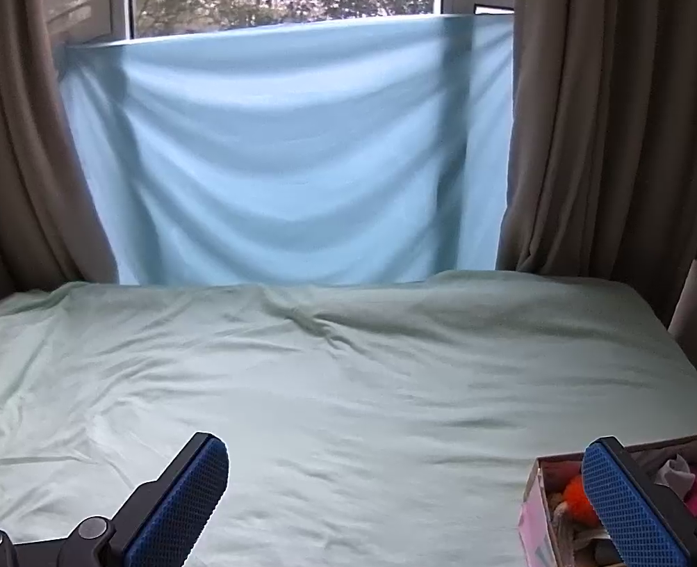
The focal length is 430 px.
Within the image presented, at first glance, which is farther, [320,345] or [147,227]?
[147,227]

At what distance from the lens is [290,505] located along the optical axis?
562 mm

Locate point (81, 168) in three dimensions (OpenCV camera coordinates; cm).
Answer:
(-80.1, -35.2, 106.3)

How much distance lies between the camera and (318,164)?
110.3 centimetres

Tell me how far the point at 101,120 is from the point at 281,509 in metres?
1.147

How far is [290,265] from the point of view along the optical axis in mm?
1266

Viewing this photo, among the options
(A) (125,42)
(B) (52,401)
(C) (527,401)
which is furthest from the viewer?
(A) (125,42)

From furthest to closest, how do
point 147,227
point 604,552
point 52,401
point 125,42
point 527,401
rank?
point 147,227, point 125,42, point 52,401, point 527,401, point 604,552

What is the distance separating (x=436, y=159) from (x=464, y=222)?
20.3 centimetres

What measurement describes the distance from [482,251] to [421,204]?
235 mm

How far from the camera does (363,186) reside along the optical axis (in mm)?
1124

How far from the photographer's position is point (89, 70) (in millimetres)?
969

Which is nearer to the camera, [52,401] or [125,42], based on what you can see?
[52,401]

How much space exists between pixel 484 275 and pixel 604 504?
88.7 cm

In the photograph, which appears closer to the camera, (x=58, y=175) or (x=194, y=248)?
(x=58, y=175)

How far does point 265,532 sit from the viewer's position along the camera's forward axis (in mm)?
525

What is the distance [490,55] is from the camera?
0.911 metres

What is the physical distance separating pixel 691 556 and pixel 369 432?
64.5 centimetres

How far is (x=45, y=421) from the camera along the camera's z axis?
2.308 ft

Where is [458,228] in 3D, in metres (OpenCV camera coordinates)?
(0.307, -0.157, 1.170)

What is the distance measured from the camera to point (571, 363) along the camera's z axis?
73.0 cm

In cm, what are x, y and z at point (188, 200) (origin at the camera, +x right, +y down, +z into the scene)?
(-47.1, -24.7, 118.2)

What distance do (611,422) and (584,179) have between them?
53.3cm
